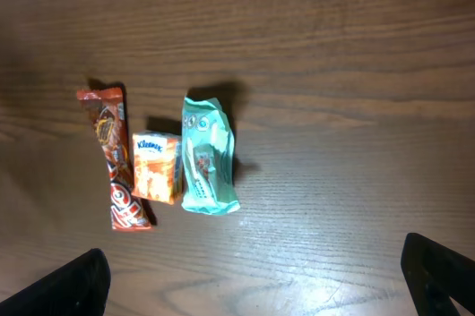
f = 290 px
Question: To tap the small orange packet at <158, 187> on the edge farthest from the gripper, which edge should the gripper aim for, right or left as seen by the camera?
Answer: left

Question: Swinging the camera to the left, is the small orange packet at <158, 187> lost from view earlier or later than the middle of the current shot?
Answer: later

